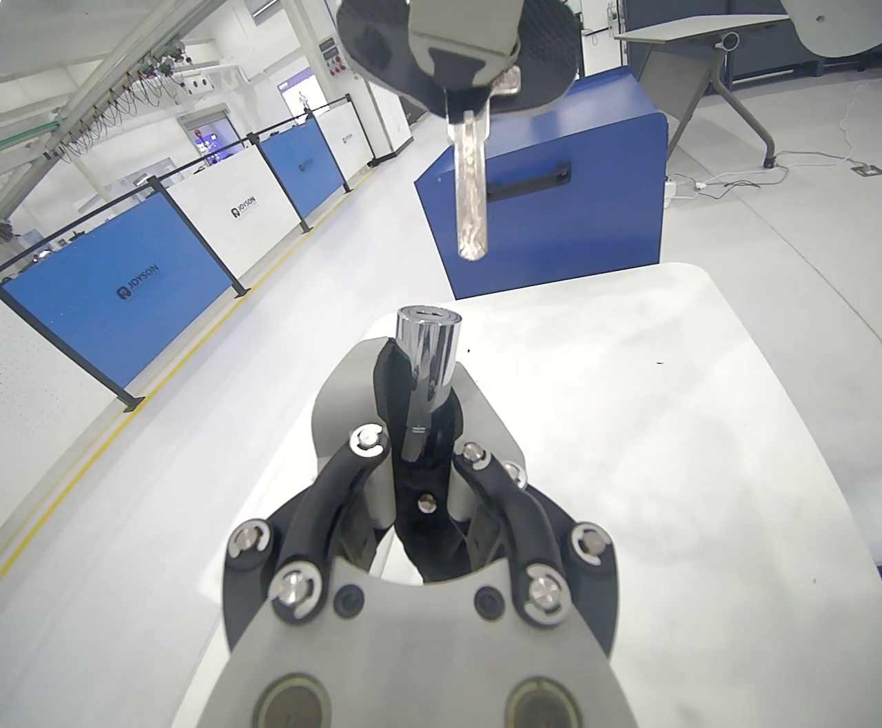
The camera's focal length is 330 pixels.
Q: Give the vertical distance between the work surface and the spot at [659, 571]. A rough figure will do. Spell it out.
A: zero centimetres
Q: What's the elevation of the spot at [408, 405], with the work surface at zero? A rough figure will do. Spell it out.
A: twenty-seven centimetres
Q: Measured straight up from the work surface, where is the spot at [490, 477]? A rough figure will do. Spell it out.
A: twenty-seven centimetres
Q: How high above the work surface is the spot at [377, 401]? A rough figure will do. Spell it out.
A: twenty-eight centimetres
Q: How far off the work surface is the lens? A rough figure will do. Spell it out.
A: thirty-four centimetres
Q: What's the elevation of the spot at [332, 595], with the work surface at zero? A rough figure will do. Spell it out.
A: twenty-eight centimetres
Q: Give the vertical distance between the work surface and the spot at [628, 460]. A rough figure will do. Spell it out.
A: zero centimetres
